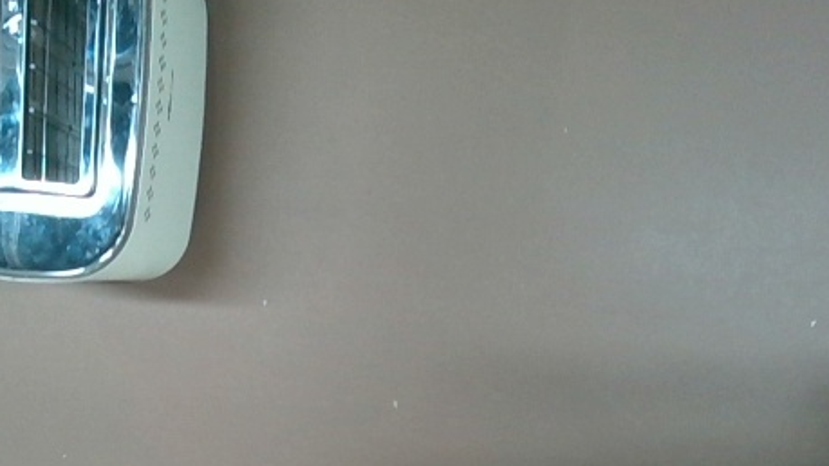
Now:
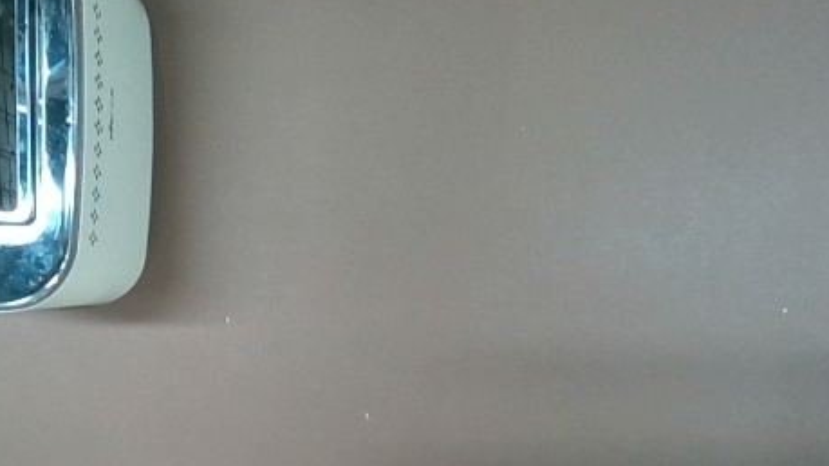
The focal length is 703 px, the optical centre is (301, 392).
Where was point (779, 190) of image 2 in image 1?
[815, 204]
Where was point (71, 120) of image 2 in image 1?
[135, 99]
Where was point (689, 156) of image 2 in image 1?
[727, 166]
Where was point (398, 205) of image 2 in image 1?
[438, 199]
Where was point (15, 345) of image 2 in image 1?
[56, 316]
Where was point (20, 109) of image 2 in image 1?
[88, 87]
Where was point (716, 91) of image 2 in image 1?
[759, 103]
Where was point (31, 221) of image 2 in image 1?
[91, 194]
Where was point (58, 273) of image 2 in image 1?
[114, 247]
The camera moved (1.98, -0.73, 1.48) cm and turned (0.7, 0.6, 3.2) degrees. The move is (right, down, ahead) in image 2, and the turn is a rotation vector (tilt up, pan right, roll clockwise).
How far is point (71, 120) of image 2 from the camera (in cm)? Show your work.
Same point in image 1: (135, 99)
Lens distortion: small
With the camera's turn undone = (135, 99) rotated by (-0.7, -0.6, -3.2) degrees = (112, 118)
Disparity in x = 112 − 71 = 41 px
Pixels from centre = 112 − 301 = -189 px
Depth = (focal length × move right − pixels from centre × move ahead) ÷ disparity = (703 × 1.98 − (-189) × 1.48) ÷ 41 = (1391.94 − (-279.72)) ÷ 41 = 1671.66 ÷ 41 = 40.8 cm
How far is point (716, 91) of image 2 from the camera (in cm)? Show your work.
Same point in image 1: (759, 103)
Lens distortion: small
With the camera's turn undone = (759, 103) rotated by (-0.7, -0.6, -3.2) degrees = (730, 90)
Disparity in x = 730 − 716 = 14 px
Pixels from centre = 730 − 301 = 429 px
Depth = (focal length × move right − pixels from centre × move ahead) ÷ disparity = (703 × 1.98 − 429 × 1.48) ÷ 14 = (1391.94 − 634.92) ÷ 14 = 757.02 ÷ 14 = 54.1 cm
